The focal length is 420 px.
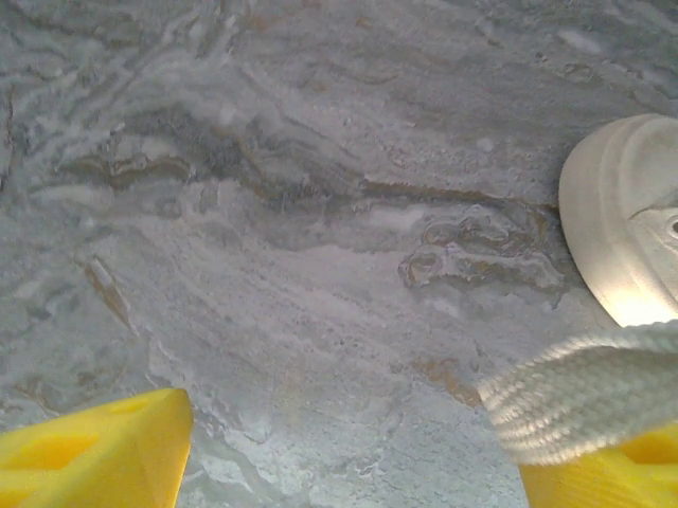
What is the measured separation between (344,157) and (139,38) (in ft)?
0.574

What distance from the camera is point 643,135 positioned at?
235 mm

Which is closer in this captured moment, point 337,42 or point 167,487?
point 167,487

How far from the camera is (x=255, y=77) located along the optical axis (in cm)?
29.1

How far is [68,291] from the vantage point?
0.837 ft

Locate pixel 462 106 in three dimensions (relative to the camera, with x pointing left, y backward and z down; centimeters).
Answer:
(-8.3, -28.9, -10.4)

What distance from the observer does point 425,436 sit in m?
0.240

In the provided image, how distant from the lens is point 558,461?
7.3 centimetres

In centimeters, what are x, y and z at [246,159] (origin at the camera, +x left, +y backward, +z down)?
(6.5, -27.7, -6.4)

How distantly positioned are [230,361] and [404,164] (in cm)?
16.7

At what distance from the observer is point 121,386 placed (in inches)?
9.58

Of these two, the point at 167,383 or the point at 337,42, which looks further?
the point at 337,42

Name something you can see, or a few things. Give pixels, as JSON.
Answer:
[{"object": "thick white lace", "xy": [588, 402]}]

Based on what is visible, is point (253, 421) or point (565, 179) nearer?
point (253, 421)

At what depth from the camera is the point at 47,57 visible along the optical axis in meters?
0.292

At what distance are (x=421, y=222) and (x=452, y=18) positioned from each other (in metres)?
0.162

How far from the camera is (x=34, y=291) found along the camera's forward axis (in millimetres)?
255
